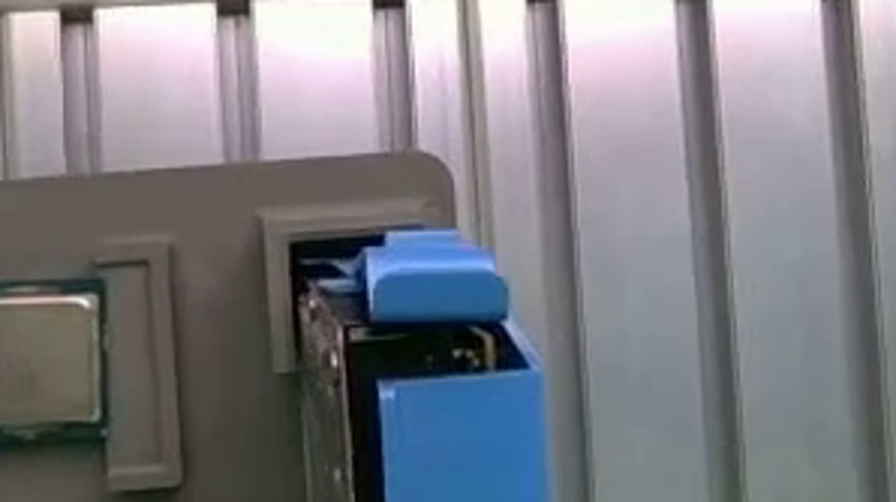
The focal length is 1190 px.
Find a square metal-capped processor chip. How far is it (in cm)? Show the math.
Position in the image: (25, 341)
Opposite edges: (25, 285), (29, 441)
Size in pixels = sqrt((29 - 25)^2 + (441 - 285)^2) = 156 px
True size: about 3.6 cm
Depth = focal length * true size / size in pixels = 1190 * 3.6 / 156 = 27.5 cm
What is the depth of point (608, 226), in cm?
30.7
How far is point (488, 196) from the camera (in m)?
0.305
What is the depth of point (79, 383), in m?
0.276
